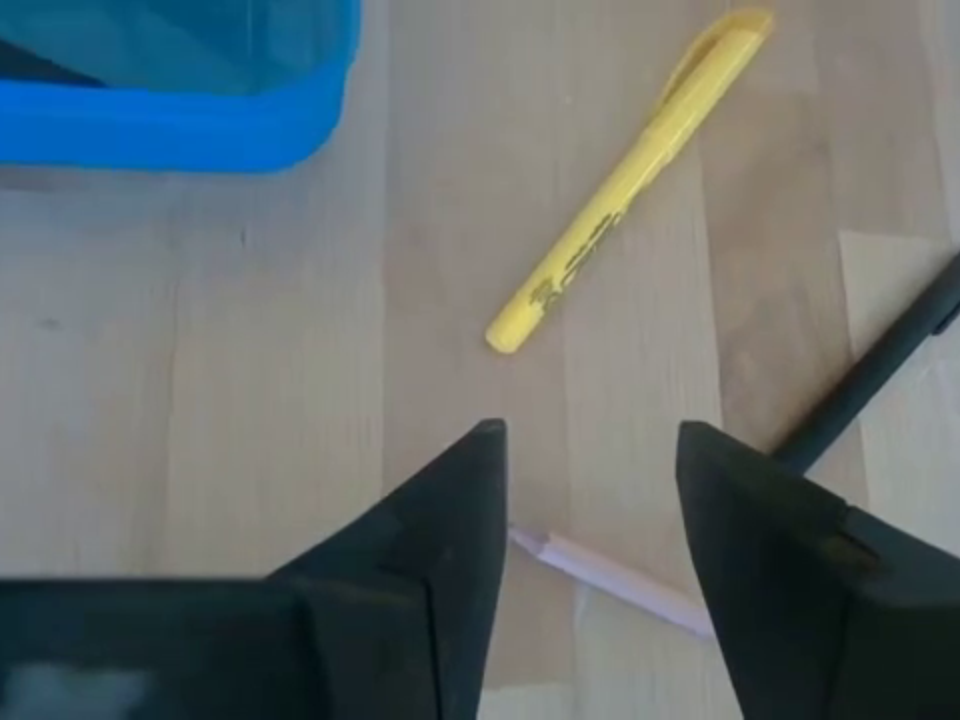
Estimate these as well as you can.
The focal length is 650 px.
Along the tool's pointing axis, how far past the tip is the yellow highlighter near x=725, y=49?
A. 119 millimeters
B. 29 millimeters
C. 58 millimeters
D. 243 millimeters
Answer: A. 119 millimeters
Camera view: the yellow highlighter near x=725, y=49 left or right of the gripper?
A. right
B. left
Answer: A. right
